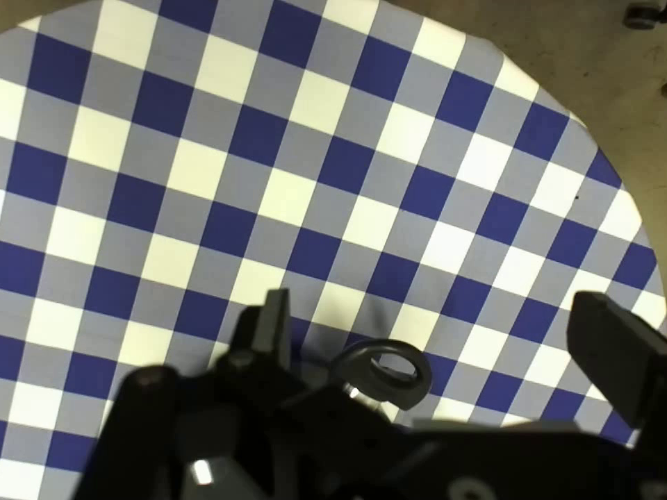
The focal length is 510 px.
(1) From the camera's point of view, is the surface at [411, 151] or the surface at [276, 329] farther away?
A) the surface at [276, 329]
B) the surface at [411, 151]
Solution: B
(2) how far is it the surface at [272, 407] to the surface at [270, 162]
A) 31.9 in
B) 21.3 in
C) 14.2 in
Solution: C
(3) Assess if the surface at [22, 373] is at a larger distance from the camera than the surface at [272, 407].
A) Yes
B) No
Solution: A
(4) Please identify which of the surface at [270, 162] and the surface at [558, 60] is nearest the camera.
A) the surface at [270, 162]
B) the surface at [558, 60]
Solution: A
